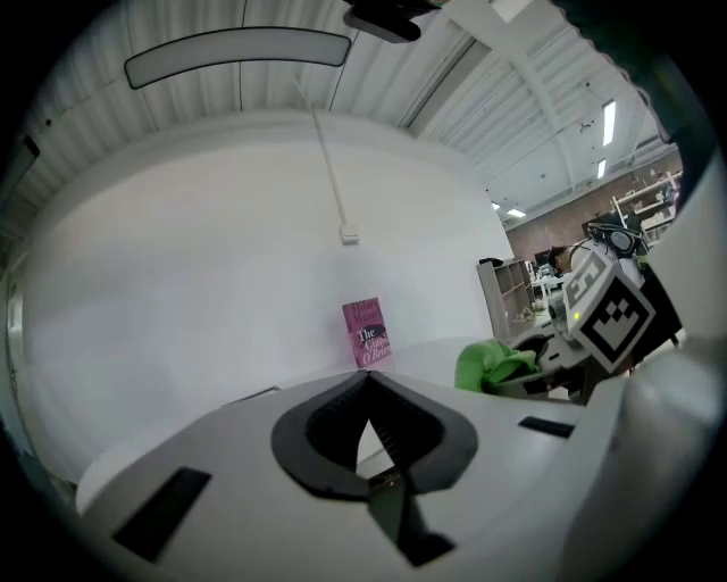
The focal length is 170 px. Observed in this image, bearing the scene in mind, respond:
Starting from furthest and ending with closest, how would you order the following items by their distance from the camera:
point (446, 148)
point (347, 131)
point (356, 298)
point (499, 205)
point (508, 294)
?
point (499, 205) > point (446, 148) > point (508, 294) > point (347, 131) > point (356, 298)

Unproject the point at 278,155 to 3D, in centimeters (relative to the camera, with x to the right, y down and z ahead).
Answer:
(-51.7, -78.5, 80.1)

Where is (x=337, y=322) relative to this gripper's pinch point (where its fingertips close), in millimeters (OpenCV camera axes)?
(-133, 99, 633)

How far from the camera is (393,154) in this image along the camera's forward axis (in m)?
1.18

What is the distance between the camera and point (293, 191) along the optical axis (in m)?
0.79

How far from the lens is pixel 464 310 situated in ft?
3.53

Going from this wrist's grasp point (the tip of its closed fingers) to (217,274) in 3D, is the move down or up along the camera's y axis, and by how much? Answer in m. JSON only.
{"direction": "up", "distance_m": 0.109}

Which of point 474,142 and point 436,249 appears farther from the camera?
point 474,142

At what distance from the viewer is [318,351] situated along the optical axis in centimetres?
68.4

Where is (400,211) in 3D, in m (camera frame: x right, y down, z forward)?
(0.218, -0.487, 1.038)

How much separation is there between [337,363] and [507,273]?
5.038 ft

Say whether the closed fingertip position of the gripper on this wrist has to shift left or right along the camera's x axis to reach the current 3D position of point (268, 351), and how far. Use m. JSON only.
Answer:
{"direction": "left", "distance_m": 0.397}

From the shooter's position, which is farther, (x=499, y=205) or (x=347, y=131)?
(x=499, y=205)

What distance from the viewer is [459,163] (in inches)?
65.80

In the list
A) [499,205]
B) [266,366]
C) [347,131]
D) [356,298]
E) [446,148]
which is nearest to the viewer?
[266,366]

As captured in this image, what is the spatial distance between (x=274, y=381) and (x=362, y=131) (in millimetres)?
1781

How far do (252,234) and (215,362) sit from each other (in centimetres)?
56.1

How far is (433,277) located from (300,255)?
770 millimetres

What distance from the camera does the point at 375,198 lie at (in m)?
0.98

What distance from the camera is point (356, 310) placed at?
63.4 centimetres

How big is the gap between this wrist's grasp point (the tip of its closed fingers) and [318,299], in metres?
0.66

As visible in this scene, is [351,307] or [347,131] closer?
[351,307]

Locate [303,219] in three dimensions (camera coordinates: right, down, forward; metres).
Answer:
(-0.306, -0.333, 0.782)

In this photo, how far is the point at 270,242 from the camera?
0.70m

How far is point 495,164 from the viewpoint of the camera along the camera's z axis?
85.64 inches

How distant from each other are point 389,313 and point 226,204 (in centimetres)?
97.3

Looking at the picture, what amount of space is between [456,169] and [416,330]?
6.004ft
